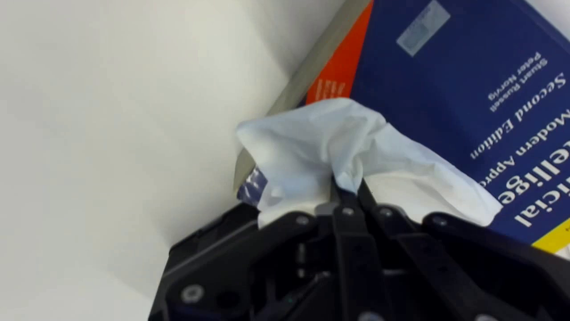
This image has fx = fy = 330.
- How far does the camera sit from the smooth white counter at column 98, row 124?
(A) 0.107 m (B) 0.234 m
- (B)
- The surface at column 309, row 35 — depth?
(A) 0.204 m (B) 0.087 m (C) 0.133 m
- (A)
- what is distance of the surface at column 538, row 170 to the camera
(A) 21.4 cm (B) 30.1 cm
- (A)
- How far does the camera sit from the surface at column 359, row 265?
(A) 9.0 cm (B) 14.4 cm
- (A)
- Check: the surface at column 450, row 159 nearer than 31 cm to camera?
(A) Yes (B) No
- (A)
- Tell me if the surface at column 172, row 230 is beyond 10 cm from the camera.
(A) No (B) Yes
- (B)
